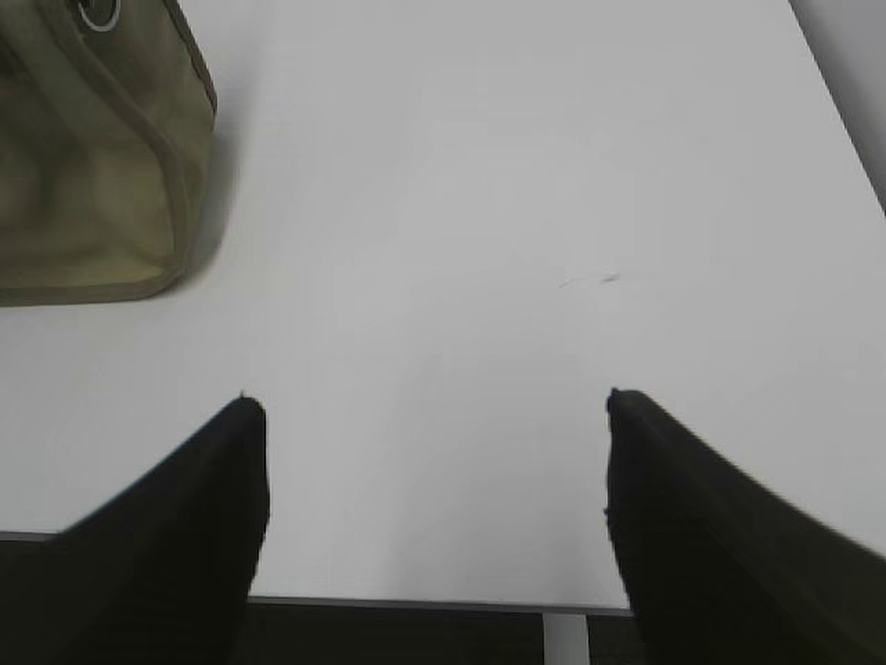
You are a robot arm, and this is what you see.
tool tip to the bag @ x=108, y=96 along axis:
22 cm
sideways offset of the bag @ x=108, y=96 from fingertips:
14 cm to the left
